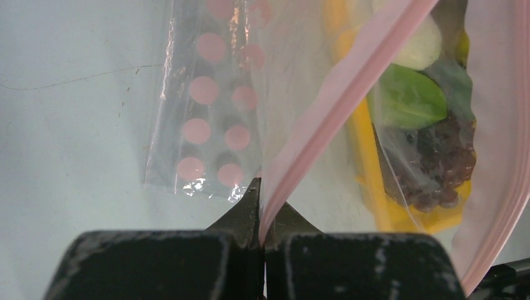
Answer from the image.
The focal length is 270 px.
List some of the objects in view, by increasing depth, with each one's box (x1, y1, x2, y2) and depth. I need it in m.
green plastic leaf: [368, 64, 448, 129], 0.246 m
green plastic leaf: [422, 59, 475, 121], 0.254 m
purple grape bunch: [376, 112, 476, 213], 0.259 m
yellow tray: [322, 0, 471, 234], 0.261 m

